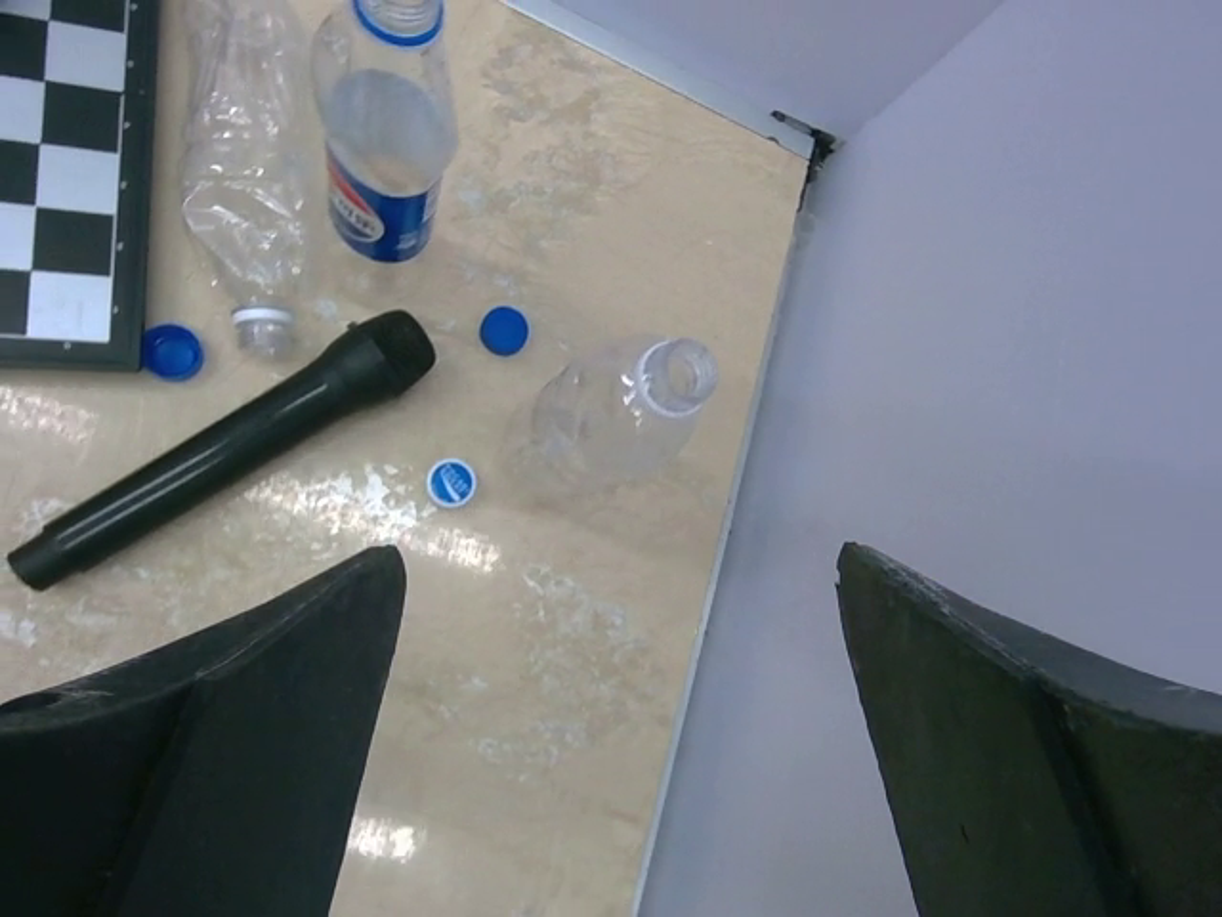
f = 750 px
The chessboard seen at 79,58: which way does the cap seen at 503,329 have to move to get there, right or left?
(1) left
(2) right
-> 1
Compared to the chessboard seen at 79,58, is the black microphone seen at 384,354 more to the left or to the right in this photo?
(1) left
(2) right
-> 2
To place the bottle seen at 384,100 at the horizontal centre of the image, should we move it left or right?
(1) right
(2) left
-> 1
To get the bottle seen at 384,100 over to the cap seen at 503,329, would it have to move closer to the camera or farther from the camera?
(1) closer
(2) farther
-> 2
